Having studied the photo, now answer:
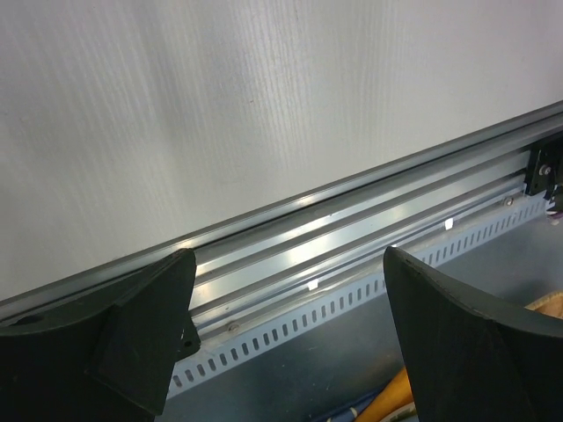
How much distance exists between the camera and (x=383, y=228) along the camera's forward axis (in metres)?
0.34

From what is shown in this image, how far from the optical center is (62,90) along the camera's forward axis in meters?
0.18

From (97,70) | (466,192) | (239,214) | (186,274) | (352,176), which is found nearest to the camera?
(186,274)

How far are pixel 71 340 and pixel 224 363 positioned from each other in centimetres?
28.5

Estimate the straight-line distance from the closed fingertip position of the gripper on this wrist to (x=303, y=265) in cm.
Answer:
17.0

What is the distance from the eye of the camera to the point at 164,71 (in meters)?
0.19

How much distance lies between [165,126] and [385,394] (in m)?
0.44

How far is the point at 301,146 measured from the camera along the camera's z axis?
0.25m

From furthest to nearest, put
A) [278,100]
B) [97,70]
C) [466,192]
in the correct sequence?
[466,192] > [278,100] > [97,70]

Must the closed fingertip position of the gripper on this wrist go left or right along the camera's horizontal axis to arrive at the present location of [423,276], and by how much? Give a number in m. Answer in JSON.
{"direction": "right", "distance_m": 0.042}

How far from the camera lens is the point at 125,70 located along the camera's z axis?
186 mm

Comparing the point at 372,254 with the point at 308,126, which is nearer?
the point at 308,126

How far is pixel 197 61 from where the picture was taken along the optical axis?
0.653 feet

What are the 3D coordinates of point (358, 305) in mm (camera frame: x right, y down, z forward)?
(79, 103, 376)

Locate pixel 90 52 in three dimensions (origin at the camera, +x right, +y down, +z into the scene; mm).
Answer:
(-101, -82, 175)

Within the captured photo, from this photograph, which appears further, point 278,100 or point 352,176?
point 352,176

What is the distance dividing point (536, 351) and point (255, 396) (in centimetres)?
36.6

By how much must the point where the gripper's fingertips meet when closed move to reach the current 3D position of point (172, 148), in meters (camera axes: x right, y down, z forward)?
(-0.072, -0.059, 0.066)

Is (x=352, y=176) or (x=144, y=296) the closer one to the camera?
(x=144, y=296)

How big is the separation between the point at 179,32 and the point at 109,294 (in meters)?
0.16

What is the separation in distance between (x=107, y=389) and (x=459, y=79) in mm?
324

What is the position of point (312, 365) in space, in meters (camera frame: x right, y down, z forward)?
(0.030, 0.174, 0.386)

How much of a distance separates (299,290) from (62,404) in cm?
26.7

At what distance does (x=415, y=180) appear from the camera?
332 millimetres

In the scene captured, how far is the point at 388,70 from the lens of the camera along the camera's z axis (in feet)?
0.84

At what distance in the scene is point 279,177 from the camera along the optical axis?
25.9 centimetres

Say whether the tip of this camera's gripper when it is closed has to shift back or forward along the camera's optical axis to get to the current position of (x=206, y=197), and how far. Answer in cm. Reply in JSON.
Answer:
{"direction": "forward", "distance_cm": 9.2}
